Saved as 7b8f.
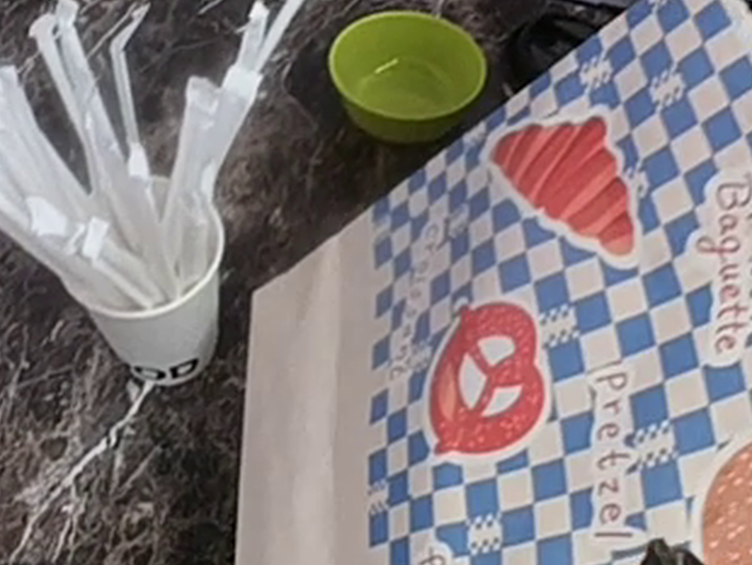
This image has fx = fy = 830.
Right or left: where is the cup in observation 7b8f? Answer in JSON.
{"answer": "left"}
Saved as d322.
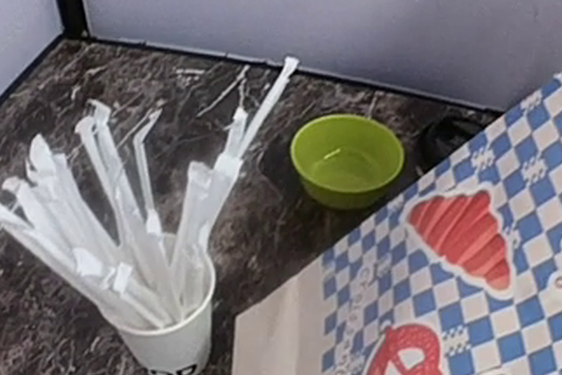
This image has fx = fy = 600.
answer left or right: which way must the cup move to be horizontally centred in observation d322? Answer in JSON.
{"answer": "right"}
